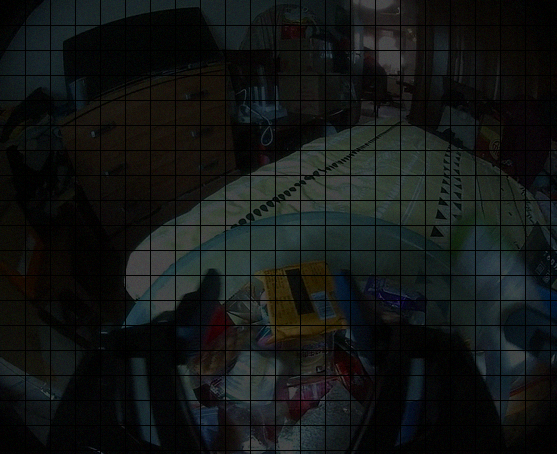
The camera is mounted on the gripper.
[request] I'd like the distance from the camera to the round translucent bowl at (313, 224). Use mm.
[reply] roughly 213 millimetres
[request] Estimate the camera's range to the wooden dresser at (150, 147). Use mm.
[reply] roughly 721 millimetres
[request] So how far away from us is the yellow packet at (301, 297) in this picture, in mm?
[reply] roughly 173 millimetres
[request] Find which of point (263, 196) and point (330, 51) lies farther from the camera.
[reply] point (330, 51)
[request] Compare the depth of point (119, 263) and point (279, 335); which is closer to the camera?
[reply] point (279, 335)
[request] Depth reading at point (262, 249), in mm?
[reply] roughly 211 millimetres
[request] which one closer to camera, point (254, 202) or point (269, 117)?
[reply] point (254, 202)
